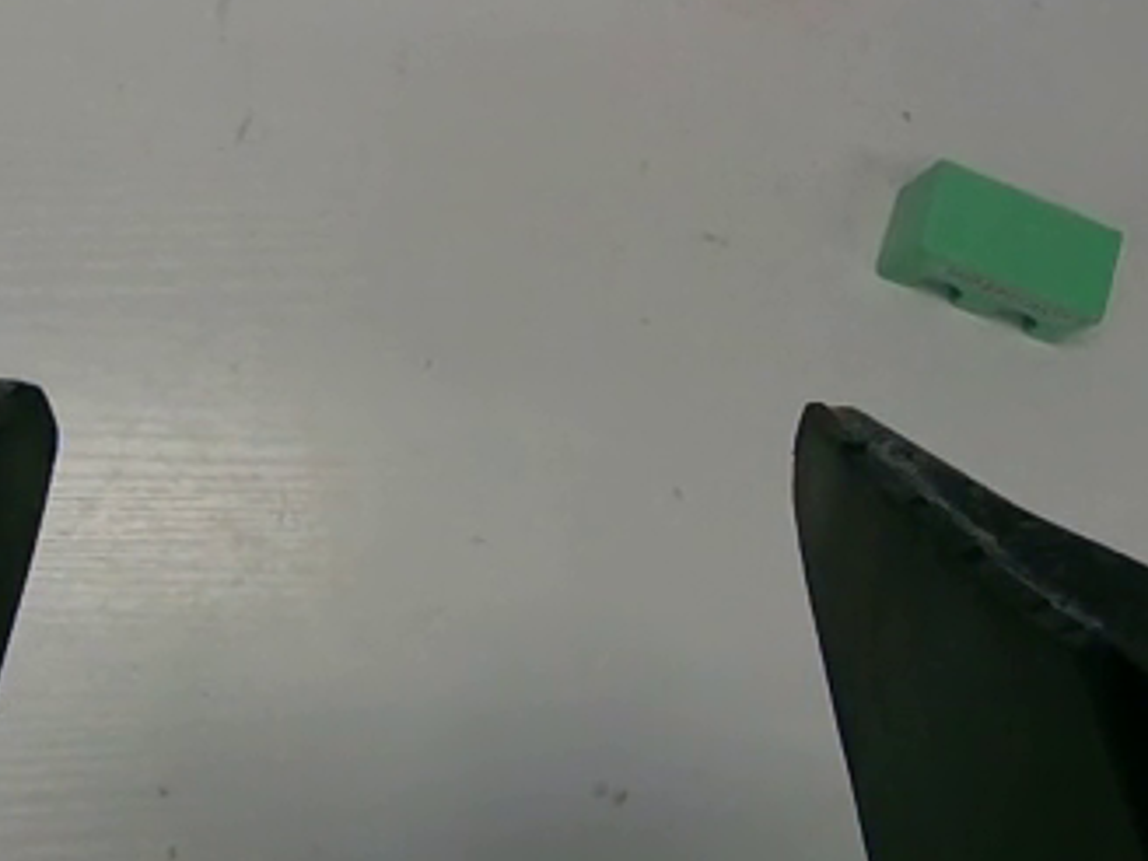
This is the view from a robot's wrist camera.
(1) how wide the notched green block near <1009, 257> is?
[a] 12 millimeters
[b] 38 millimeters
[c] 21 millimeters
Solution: b
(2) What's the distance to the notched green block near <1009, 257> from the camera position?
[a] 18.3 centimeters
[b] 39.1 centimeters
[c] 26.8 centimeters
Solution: b
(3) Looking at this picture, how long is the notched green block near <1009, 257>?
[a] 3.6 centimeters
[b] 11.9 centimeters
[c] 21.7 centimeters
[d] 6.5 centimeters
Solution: d
